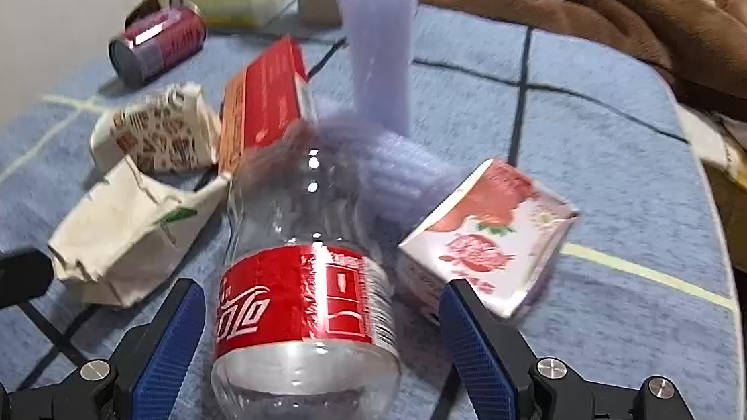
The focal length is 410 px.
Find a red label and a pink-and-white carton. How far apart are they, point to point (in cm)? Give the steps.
Red label: at (284, 293), depth ≈ 11.1 cm
Pink-and-white carton: at (496, 235), depth ≈ 14.7 cm
Gap in the image plane ≈ 7.9 cm
Depth gap = 14.7 - 11.1 = 3.6 cm
Total distance = √(gap in the image plane² + depth gap²) = √(7.9² + 3.6²) = 8.7 cm
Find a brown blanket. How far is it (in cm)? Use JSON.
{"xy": [653, 23], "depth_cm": 44.9}
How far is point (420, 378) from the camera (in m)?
0.14
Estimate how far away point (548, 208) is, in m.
0.15
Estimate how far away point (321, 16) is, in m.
0.38
